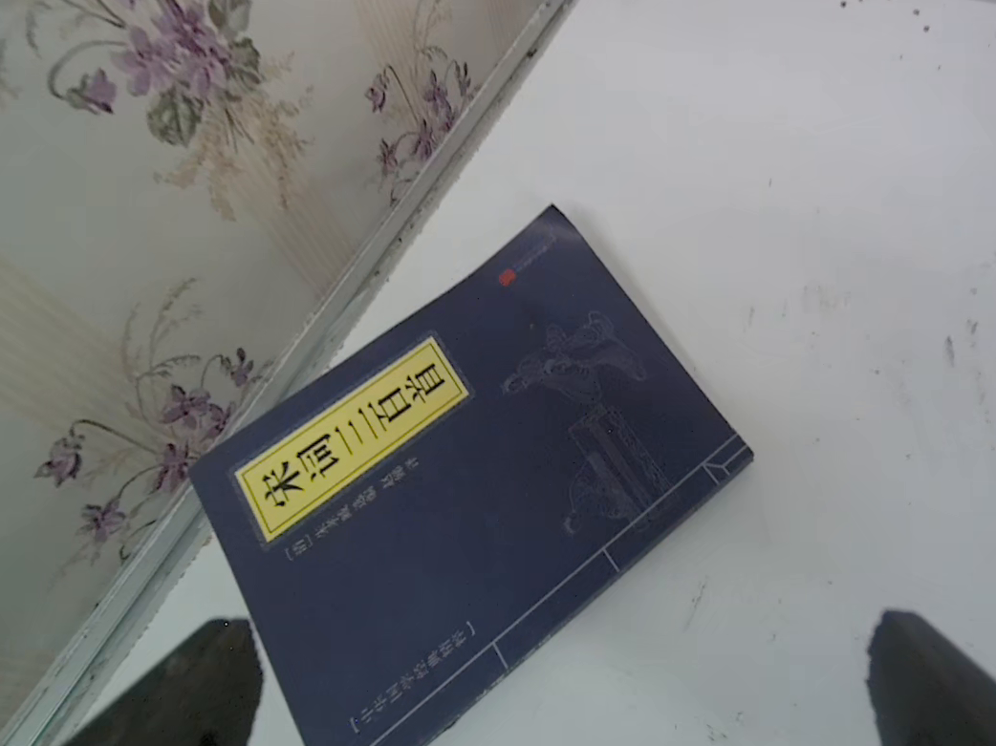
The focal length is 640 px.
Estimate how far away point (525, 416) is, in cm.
26.1
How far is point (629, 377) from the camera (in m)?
0.265
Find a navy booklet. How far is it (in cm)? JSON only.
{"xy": [470, 492], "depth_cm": 24.8}
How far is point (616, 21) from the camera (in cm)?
41.5
